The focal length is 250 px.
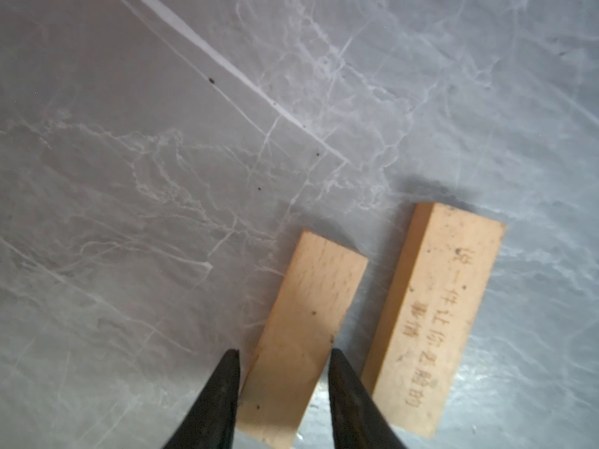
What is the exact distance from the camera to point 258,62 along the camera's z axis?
0.100m

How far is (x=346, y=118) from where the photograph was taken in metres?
0.101

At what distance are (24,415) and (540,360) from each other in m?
0.225

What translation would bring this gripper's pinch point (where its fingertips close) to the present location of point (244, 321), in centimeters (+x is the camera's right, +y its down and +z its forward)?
(-1.7, -1.1, 1.2)

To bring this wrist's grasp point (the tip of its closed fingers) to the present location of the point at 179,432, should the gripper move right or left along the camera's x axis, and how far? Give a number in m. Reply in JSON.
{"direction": "left", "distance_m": 0.022}

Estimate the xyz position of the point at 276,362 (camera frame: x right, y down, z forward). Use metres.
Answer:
(-0.009, 0.047, 0.093)

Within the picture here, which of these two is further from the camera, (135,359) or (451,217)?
(135,359)

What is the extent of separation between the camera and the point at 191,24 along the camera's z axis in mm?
99

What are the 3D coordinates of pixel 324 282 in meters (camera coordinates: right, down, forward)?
(0.009, 0.019, 0.091)

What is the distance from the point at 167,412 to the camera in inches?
4.34

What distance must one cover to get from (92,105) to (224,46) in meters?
0.061

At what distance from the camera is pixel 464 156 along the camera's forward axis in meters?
0.101

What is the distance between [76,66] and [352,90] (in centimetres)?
11.7

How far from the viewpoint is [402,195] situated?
102mm

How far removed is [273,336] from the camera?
0.092 metres

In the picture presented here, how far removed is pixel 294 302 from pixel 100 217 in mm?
91

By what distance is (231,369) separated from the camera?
82 mm

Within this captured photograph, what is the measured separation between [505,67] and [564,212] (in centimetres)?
5.6

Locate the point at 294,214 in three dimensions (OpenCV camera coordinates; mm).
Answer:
(-2, -4, 103)

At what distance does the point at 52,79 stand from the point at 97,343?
0.361ft

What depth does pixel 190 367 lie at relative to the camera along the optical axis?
109 mm

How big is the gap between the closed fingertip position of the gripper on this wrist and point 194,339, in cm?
4.1

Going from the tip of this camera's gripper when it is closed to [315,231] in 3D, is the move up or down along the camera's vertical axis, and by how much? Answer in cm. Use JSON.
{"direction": "up", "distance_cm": 4.7}
